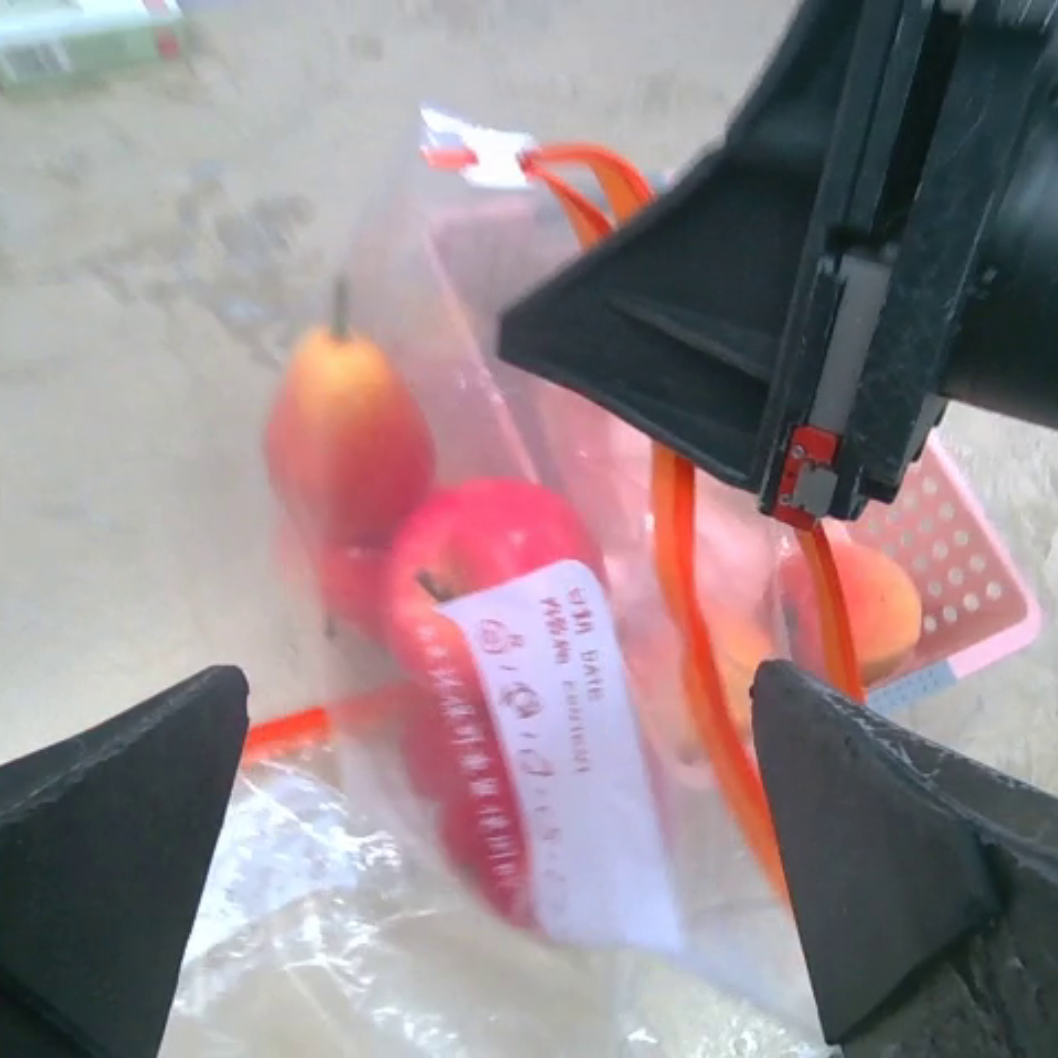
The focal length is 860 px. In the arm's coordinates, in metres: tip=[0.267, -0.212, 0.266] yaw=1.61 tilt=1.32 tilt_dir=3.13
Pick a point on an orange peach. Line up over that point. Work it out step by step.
Orange peach: at (887, 611)
Where the gripper would land: (395, 860)
Offset right in the image ~ 0.208 m
Offset up in the image ~ 0.104 m
Image right, in the arm's axes = (cos(yaw), sin(yaw)) = (cos(1.61), sin(1.61)) = (-0.039, 0.999)
Image up, in the arm's axes = (-sin(yaw), cos(yaw)) = (-0.999, -0.039)
Move = offset right * image right + offset up * image up = 0.208 * (-0.039, 0.999) + 0.104 * (-0.999, -0.039) = (-0.112, 0.204) m
Target = tip + move = (0.267, -0.212) + (-0.112, 0.204) = (0.155, -0.008) m
Distance to move = sqrt((-0.112)**2 + 0.204**2) = 0.233 m
Lined up already (within 0.02 m)? 0.233 >= 0.02, so no
